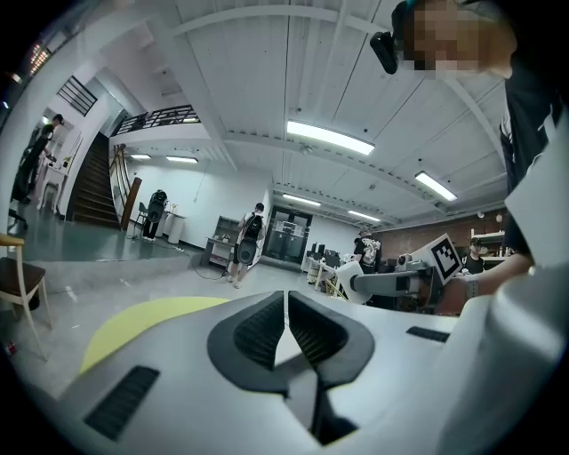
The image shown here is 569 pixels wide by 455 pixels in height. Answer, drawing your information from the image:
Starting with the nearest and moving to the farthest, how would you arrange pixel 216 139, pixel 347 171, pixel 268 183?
1. pixel 216 139
2. pixel 347 171
3. pixel 268 183

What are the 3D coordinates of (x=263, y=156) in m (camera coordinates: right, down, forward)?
(-0.519, -1.725, 3.039)

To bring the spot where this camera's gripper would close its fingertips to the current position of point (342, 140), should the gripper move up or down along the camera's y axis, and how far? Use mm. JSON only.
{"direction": "up", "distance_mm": 1206}

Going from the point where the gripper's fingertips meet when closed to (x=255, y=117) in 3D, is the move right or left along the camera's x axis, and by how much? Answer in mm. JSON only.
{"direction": "left", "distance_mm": 507}

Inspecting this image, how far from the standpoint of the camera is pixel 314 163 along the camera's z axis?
289.4 cm

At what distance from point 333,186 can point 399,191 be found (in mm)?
1789

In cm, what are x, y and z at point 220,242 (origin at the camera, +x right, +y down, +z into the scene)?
(-152.4, 35.6, 301.5)

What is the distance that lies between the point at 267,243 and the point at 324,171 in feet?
10.278

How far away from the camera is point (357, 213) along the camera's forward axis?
4.300 m

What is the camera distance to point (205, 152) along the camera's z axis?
10.408 ft

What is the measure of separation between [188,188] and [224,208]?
4.501ft

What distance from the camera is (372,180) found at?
111.03 inches

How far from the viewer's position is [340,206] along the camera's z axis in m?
4.406

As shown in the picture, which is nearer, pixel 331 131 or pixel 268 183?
pixel 331 131

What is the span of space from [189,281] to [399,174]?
15.007 feet

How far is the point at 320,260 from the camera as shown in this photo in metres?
3.806

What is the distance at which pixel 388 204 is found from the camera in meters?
3.645

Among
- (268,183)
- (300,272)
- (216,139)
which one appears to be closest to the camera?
(216,139)

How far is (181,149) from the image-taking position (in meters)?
3.068

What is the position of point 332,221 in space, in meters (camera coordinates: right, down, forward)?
(1.798, -0.212, 4.954)

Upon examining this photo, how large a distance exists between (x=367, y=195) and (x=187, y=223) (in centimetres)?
526.2

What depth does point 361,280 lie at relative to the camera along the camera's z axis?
0.517 ft

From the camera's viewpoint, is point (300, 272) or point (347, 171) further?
point (300, 272)

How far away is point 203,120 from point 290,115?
150.9 centimetres

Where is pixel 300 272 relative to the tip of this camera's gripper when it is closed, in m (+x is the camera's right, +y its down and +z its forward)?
(0.562, 1.646, 4.770)

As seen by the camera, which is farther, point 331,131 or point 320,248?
point 320,248

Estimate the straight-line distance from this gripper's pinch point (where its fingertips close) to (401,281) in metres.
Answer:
0.143
